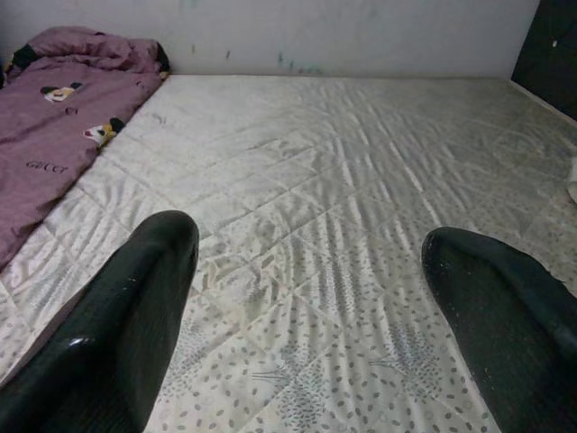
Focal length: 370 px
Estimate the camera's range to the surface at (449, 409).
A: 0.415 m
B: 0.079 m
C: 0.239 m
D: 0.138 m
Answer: A
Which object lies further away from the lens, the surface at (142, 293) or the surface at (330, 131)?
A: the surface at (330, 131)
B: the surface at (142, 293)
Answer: A
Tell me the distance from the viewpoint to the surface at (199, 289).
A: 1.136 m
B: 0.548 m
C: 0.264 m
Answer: B
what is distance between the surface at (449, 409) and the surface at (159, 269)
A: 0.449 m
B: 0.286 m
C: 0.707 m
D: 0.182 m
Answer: A
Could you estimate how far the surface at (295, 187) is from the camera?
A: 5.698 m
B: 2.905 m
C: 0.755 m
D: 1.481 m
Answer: C
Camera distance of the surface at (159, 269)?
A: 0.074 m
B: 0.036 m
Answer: A
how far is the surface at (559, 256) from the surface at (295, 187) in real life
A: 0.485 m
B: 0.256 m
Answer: A
